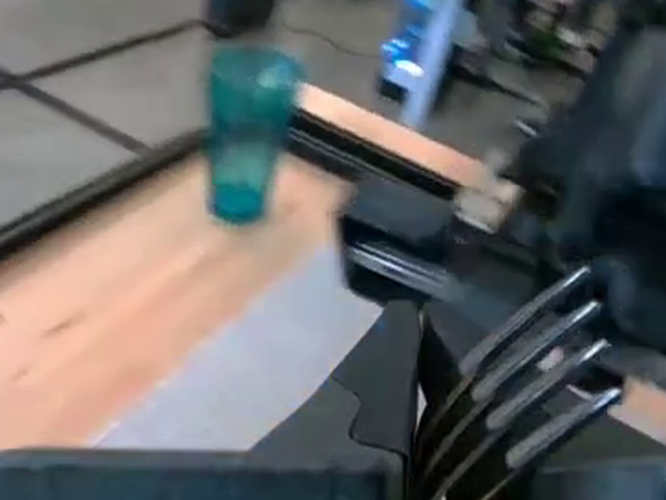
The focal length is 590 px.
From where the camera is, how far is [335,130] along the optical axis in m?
0.749

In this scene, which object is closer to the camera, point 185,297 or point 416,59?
point 185,297

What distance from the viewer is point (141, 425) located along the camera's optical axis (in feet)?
1.374

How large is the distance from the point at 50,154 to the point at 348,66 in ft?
4.725

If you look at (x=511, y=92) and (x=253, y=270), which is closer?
(x=253, y=270)

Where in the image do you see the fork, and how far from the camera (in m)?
[516,372], 0.076 m

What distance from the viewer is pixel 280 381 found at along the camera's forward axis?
18.38 inches

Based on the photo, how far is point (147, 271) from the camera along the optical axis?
531mm

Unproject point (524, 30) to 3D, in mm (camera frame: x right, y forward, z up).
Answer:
(923, 2766, 1058)

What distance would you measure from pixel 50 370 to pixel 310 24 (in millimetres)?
2933

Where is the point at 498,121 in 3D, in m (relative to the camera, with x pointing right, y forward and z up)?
(0.728, 2.543, 0.561)

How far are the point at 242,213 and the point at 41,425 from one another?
0.271 meters

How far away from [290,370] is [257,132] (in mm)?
220

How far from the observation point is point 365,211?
185mm

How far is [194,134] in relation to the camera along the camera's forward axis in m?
0.690

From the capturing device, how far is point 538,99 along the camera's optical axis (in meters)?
2.791

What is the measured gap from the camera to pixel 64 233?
551mm

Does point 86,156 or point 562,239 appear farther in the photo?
point 86,156
